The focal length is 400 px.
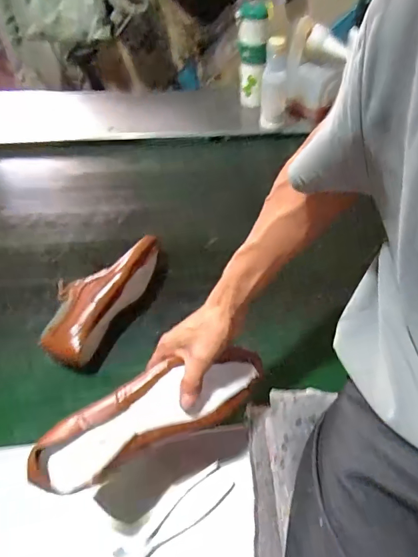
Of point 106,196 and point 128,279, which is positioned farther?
point 106,196

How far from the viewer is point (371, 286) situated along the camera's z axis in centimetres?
40.5

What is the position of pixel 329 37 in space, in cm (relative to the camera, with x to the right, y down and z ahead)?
(30.2, -56.5, 99.2)

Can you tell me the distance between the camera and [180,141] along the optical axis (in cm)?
106.7

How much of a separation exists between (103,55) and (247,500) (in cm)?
139.7

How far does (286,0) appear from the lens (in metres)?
1.07

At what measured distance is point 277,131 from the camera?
1.07 metres

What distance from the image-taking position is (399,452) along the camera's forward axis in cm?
35.3

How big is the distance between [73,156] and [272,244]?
0.75 metres

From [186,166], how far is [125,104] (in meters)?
0.34

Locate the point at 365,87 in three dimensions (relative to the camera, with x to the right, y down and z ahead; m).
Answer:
(0.109, -0.126, 0.273)

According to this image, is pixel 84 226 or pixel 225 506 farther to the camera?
pixel 84 226

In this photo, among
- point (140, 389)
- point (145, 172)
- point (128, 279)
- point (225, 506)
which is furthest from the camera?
point (145, 172)

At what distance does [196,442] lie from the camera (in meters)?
0.56

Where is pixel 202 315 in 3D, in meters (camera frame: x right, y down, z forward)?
(-0.003, 0.050, 0.478)

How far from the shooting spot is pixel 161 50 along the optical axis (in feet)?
4.72

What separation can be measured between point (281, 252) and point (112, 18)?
114.2 cm

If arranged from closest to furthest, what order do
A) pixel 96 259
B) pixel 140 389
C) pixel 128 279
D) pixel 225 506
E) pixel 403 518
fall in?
pixel 403 518 < pixel 140 389 < pixel 225 506 < pixel 128 279 < pixel 96 259

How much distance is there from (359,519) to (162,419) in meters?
0.24

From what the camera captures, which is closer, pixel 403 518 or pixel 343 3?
pixel 403 518

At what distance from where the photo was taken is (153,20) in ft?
4.31

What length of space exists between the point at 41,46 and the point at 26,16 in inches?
5.01

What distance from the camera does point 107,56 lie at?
4.685 feet
